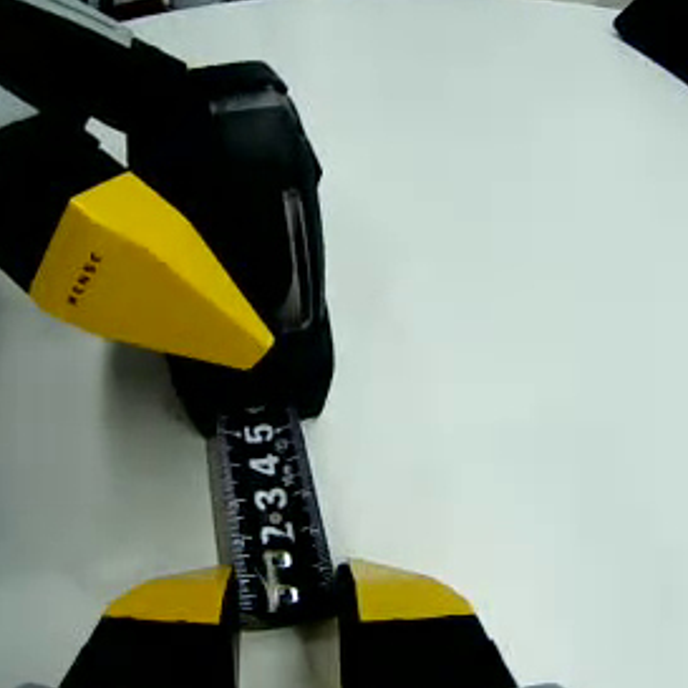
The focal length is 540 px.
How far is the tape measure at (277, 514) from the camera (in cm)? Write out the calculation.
True span ≈ 2.4 cm
Opposite edges: (220, 527), (319, 505)
Apparent span = √((319 - 220)² + (527 - 505)²) = 101 px
Distance from the camera = focal length × true span / apparent span = 540 × 2.4 / 101 = 12.8 cm
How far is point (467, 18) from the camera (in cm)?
39.7
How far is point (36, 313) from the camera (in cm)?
19.1
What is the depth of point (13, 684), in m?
0.10
